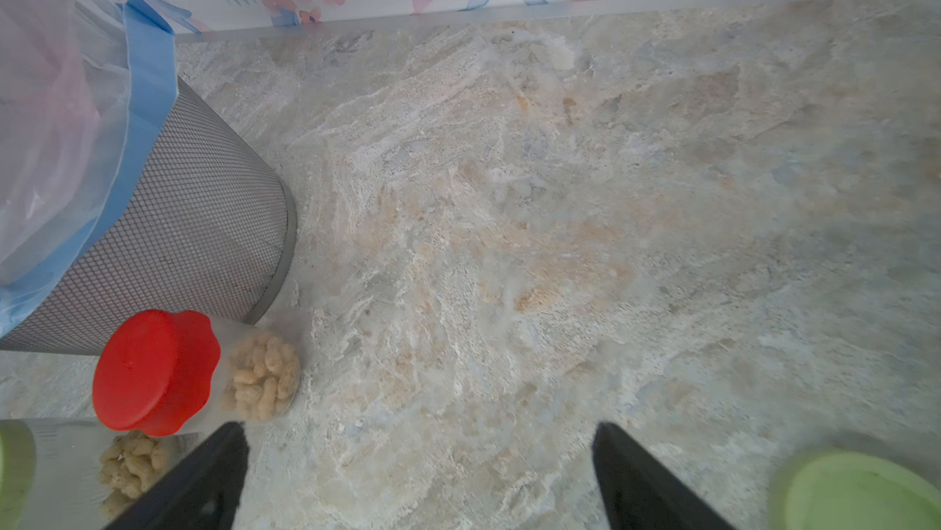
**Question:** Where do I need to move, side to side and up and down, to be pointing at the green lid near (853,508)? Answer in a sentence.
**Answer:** The horizontal and vertical correction to target the green lid near (853,508) is 235mm to the right and 129mm down.

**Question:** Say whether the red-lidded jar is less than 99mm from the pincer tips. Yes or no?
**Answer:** No.

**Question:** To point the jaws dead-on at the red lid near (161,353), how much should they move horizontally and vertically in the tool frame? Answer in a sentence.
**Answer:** It's 158mm to the left and 70mm down in the gripper's frame.

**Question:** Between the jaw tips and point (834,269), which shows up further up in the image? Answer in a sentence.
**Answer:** Point (834,269) is further up in the image.

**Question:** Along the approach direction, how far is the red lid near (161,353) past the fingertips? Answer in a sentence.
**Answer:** Moving straight along its axis, the tool tip reaches the level of the red lid near (161,353) after 102mm.

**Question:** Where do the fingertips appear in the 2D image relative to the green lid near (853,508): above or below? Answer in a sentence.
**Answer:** The fingertips appear above the green lid near (853,508) in the 2D image.

